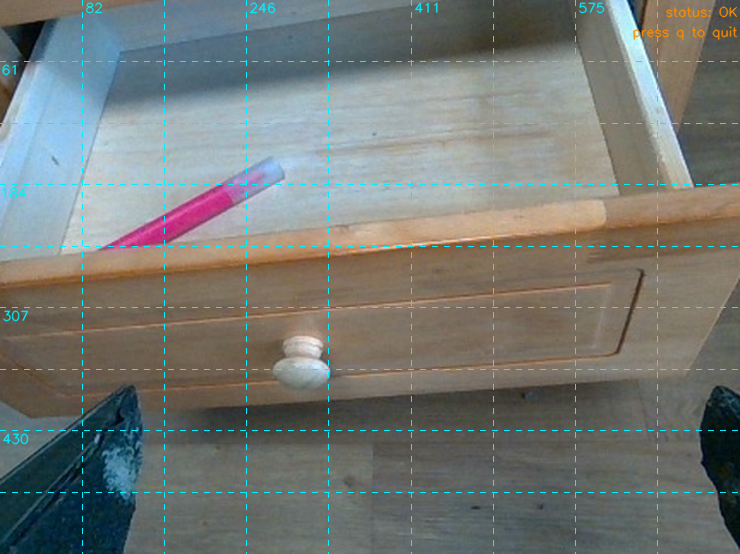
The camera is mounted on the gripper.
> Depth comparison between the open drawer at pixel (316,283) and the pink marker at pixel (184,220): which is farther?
The pink marker.
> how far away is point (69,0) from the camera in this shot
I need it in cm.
About 35.1 centimetres.
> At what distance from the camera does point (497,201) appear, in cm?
About 38.4 centimetres.
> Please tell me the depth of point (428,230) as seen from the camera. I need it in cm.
About 24.7 centimetres.
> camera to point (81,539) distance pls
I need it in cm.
About 8.1 centimetres.
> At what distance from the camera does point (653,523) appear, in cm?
About 55.8 centimetres.
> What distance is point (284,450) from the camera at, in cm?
About 64.1 centimetres.
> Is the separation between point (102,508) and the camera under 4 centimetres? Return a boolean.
False
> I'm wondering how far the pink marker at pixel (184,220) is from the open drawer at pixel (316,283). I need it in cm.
About 16.5 centimetres.
